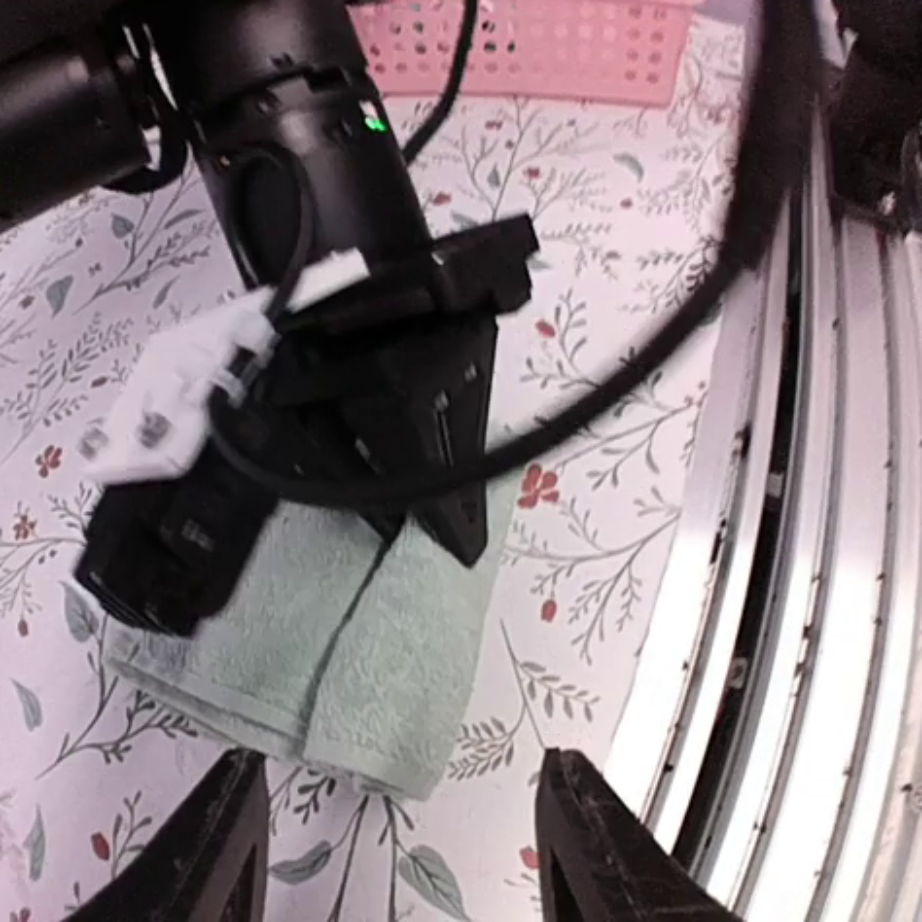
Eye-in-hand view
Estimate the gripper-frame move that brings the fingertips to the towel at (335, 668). 20 mm left; 52 mm down; 78 mm forward.
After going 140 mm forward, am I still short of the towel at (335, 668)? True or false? False
